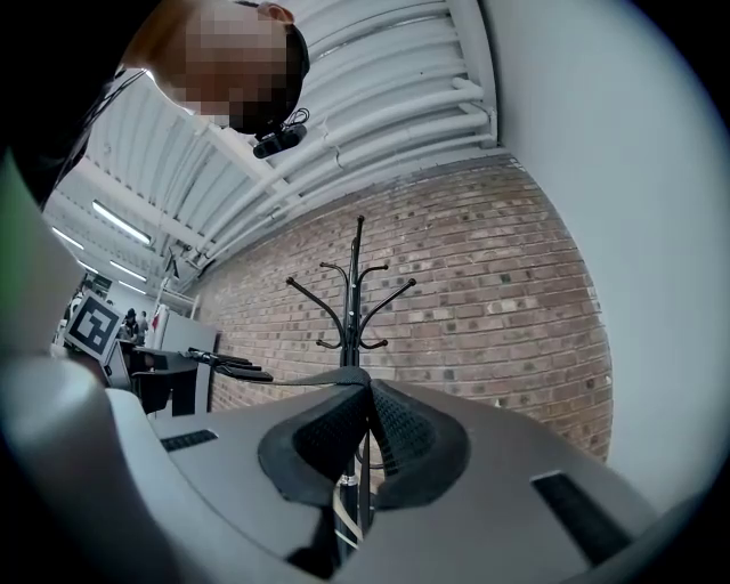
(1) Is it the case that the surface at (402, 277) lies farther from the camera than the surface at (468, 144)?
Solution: no
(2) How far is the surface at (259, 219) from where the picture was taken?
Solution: approximately 144.1cm
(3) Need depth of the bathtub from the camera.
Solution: not in frame
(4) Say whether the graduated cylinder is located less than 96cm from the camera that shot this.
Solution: no graduated cylinder in view
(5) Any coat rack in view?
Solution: yes
